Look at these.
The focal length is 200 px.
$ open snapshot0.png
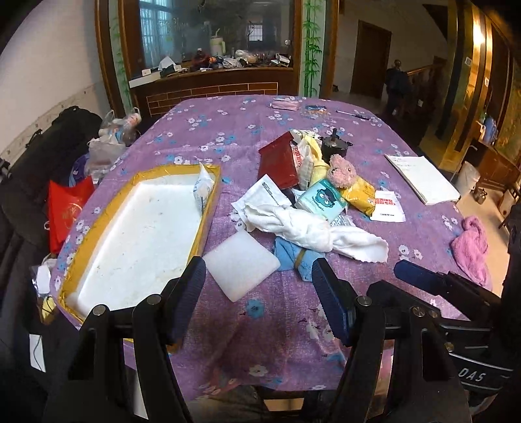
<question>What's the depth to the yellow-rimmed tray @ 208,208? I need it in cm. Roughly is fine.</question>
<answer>25 cm</answer>
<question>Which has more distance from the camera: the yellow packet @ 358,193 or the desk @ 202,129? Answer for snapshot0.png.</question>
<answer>the desk</answer>
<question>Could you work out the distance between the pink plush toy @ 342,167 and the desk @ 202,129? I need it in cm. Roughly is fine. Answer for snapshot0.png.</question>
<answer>41 cm</answer>
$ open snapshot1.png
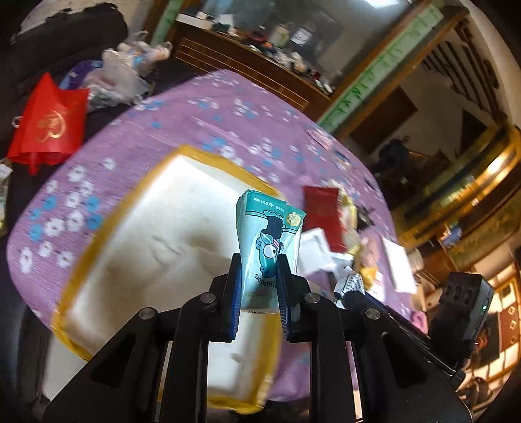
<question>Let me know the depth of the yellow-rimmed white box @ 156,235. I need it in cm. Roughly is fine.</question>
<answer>21 cm</answer>
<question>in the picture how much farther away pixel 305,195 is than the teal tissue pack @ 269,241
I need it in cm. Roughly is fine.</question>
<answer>29 cm</answer>
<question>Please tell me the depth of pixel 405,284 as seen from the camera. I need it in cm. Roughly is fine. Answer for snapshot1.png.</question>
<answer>47 cm</answer>
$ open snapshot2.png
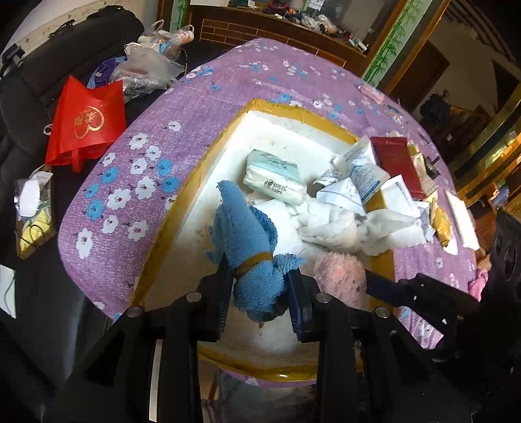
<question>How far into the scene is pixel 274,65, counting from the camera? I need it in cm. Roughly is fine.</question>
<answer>40 cm</answer>
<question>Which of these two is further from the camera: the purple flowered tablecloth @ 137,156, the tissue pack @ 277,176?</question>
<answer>the purple flowered tablecloth</answer>
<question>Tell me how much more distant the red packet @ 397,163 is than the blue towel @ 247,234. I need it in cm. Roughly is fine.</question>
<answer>18 cm</answer>
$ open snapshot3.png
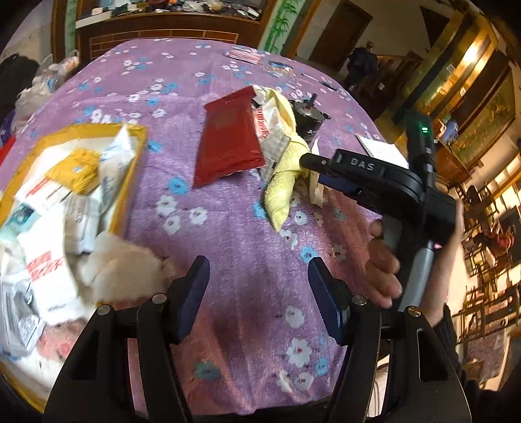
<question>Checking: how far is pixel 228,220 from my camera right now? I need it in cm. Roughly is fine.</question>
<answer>20 cm</answer>
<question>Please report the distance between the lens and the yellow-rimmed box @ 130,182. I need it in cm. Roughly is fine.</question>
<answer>14 cm</answer>
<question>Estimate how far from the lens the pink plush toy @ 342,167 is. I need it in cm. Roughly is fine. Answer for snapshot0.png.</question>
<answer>28 cm</answer>
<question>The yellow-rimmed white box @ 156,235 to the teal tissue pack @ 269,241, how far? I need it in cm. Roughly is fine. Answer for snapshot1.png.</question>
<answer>15 cm</answer>
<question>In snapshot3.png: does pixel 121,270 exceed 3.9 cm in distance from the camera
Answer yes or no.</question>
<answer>yes</answer>
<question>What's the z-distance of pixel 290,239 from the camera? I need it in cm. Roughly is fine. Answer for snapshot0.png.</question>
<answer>24 cm</answer>
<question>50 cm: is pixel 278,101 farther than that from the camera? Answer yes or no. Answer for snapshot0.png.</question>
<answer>yes</answer>
